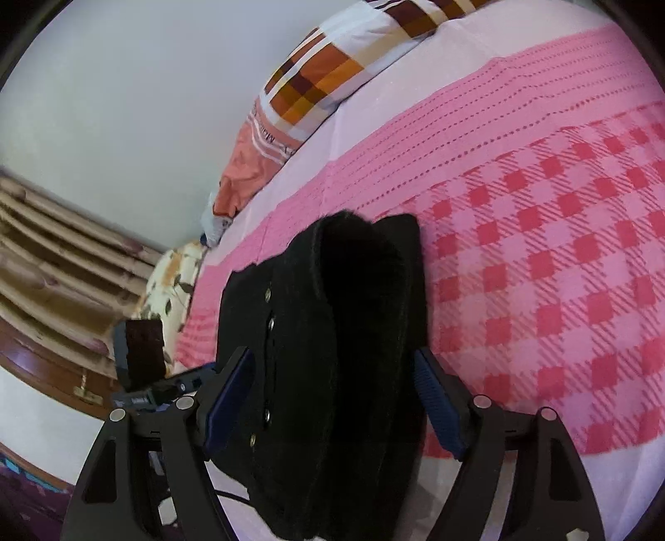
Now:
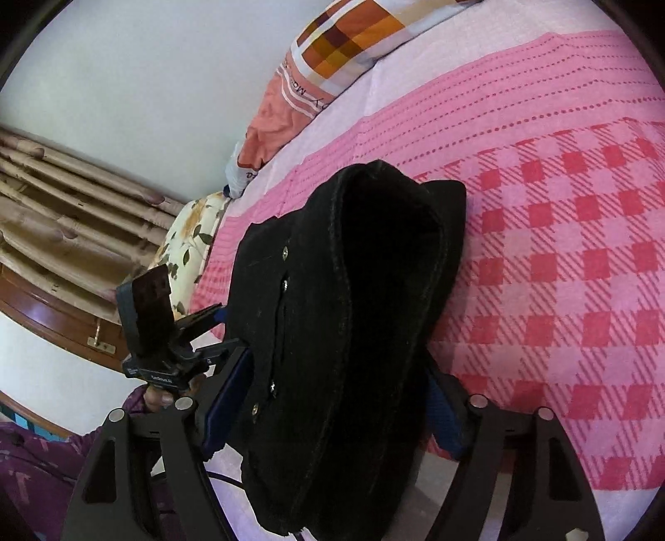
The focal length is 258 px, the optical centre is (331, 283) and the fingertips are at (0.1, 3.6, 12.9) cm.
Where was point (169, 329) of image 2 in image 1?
[160, 374]
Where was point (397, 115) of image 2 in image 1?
[360, 157]
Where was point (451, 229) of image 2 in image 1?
[411, 259]
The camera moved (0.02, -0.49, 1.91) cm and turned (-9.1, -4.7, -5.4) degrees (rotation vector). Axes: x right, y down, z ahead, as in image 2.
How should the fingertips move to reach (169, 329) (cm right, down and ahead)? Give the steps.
Match in image 1: (160, 374)
Lens distortion: too large to triangulate
Depth by eye ≈ 25.6 cm
Right of the camera ≈ -19.1 cm
Down from the camera ≈ 5.4 cm
From the fingertips = (right, down, depth) − fingertips = (-19.1, 5.4, 25.6) − (0.1, 3.6, 12.9) = (-19.2, 1.8, 12.7) cm
Between the fingers? no
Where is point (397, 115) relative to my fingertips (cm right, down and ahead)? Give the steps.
Match in image 1: (360, 157)
Lens distortion: too large to triangulate
Depth by eye ≈ 20.1 cm
Right of the camera ≈ 6.3 cm
Down from the camera ≈ -16.0 cm
From the fingertips = (right, down, depth) − fingertips = (6.3, -16.0, 20.1) − (0.1, 3.6, 12.9) = (6.2, -19.6, 7.2) cm
Between the fingers? no
